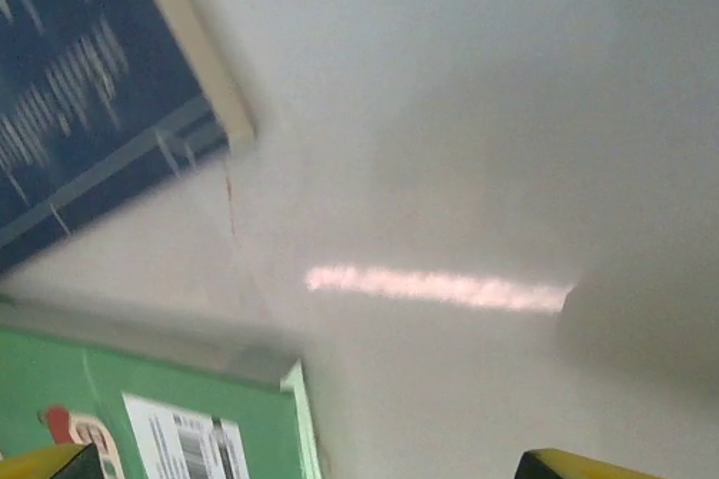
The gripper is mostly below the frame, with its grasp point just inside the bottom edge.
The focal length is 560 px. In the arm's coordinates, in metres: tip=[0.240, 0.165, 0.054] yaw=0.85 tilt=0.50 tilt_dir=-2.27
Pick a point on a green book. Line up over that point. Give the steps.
Green book: at (199, 422)
Where the gripper would land: (391, 354)
Offset right in the picture ≈ -0.049 m
Offset up in the picture ≈ -0.034 m
Picture right, in the arm's axes = (cos(yaw), sin(yaw)) = (cos(0.85), sin(0.85)) = (0.660, 0.751)
Picture up, in the arm's axes = (-sin(yaw), cos(yaw)) = (-0.751, 0.660)
Move = offset right × picture right + offset up × picture up = -0.049 × (0.660, 0.751) + (-0.034) × (-0.751, 0.660) = (-0.007, -0.059) m
New position = tip + move = (0.240, 0.165) + (-0.007, -0.059) = (0.233, 0.106) m
Distance to move = √((-0.007)² + (-0.059)²) = 0.059 m
Lined up already (within 0.02 m)? 0.059 ≥ 0.02, so no
